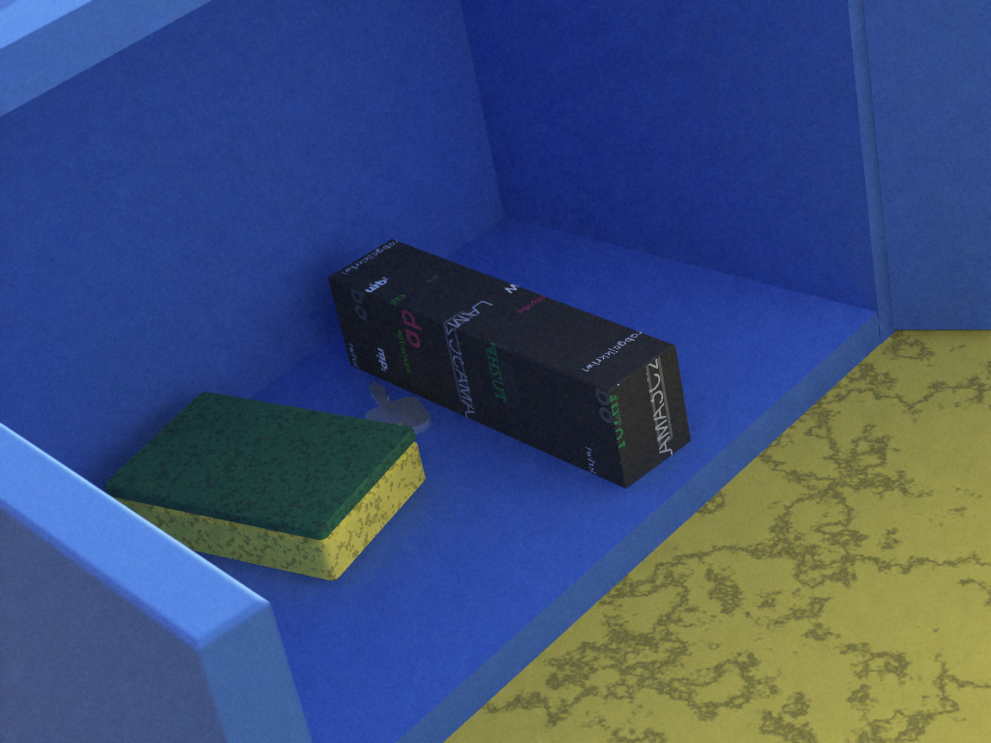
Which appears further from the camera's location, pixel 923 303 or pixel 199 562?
pixel 923 303

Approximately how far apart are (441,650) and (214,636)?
46.1 cm

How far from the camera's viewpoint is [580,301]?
97.5cm

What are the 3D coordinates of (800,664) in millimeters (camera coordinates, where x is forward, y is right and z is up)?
(763, 111, -106)

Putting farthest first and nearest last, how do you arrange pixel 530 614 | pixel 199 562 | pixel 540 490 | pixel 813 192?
pixel 813 192 → pixel 540 490 → pixel 530 614 → pixel 199 562

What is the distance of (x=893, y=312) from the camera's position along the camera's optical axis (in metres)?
0.928

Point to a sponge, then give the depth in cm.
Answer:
[271,482], 84.5 cm

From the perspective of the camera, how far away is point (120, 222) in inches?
34.47

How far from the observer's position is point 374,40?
96.1 cm

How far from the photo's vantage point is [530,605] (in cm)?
79.3

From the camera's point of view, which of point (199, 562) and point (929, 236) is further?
point (929, 236)

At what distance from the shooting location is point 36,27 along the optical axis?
55.8 centimetres

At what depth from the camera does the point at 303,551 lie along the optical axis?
82.4 cm

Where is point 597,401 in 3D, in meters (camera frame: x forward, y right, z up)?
(0.827, 0.040, -0.012)

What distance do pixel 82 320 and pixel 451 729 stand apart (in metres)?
0.242

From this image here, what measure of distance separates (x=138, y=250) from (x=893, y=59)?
32.3cm

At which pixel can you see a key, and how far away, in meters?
(398, 410), 0.917 meters

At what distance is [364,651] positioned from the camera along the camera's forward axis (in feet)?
2.583

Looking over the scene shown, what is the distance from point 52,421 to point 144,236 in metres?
0.086
